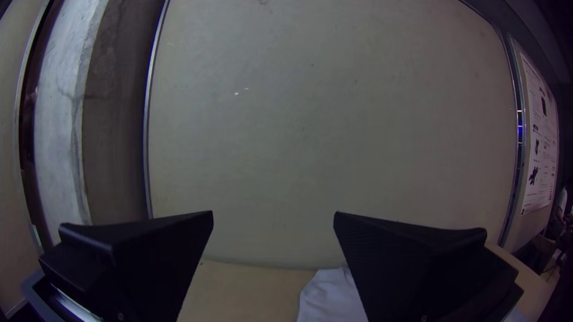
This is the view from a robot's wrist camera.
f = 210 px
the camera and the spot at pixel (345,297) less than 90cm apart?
yes

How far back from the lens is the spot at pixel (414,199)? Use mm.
493mm

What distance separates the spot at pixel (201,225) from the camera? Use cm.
8.8cm

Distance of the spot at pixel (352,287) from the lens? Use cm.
41.5cm

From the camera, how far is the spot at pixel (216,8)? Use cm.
46.0cm

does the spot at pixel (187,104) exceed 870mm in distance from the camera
no

